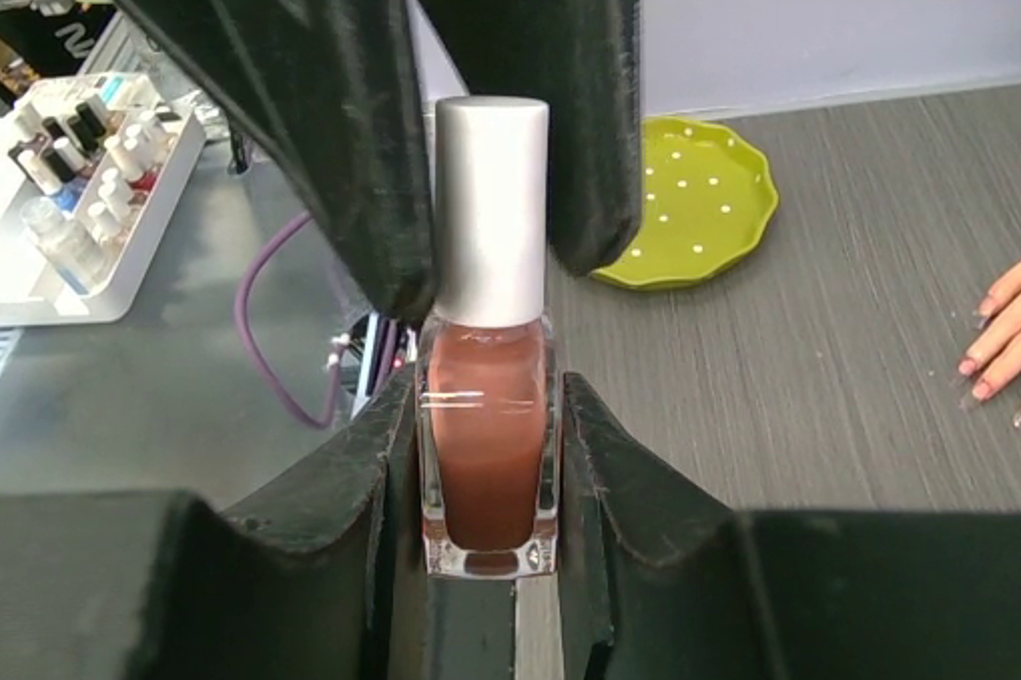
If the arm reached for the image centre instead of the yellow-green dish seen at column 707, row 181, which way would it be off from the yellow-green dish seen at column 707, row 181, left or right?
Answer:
Left.
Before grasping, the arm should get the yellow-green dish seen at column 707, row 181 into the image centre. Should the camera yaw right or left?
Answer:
Right.
